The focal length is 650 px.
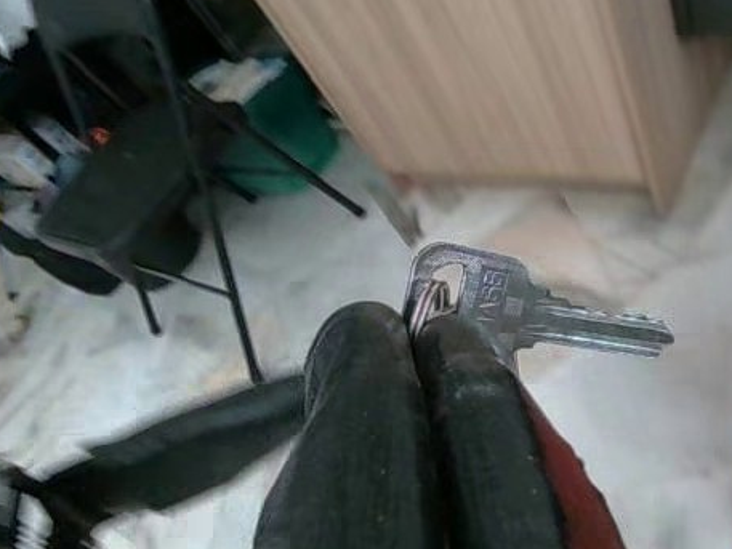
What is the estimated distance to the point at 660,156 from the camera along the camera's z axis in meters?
1.003

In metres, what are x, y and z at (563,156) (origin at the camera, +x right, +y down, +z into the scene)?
(0.327, -0.196, 1.073)

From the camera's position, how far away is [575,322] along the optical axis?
127mm

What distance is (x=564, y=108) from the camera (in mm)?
978

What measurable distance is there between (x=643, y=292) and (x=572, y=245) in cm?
16.8

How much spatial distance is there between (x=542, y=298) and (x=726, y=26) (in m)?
0.998

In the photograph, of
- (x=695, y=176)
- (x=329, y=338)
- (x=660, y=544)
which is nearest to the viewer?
(x=329, y=338)

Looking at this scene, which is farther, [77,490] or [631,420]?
[631,420]

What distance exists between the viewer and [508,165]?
117.5cm

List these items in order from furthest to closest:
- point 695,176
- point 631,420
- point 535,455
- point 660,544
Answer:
point 695,176
point 631,420
point 660,544
point 535,455

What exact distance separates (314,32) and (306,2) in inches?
2.49

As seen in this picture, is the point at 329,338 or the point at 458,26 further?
the point at 458,26

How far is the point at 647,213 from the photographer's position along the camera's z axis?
3.610 ft

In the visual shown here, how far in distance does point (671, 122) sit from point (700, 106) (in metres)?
0.128

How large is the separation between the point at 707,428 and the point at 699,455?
0.040 metres

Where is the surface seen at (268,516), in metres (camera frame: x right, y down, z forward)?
(-0.010, 0.024, 0.064)

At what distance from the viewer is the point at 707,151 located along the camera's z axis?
111.5 cm

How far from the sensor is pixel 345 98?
124.6 centimetres

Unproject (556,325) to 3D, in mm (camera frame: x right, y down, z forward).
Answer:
(37, 10, 126)

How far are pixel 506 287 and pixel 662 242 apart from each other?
103.8cm

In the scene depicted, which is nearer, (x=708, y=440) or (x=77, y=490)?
(x=77, y=490)

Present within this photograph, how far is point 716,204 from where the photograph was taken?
1.042m

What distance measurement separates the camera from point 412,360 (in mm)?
80
